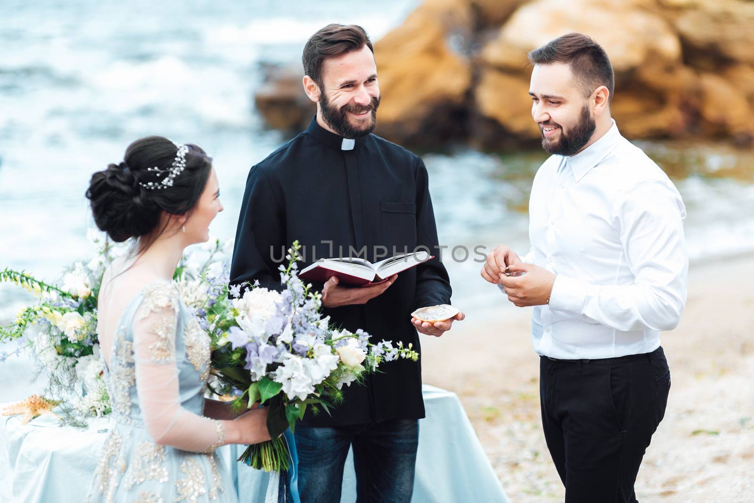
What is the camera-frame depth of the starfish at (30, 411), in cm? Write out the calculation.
Opposite edges: (1, 414), (58, 403)
Physical size across the line of sight: about 26.5 cm
Size in the image = sqrt((58 - 1)^2 + (414 - 403)^2) = 58 px
Focal length: about 1420 px
Distance from the camera = focal length * physical size / size in the image = 1420 * 26.5 / 58 = 648.8 cm
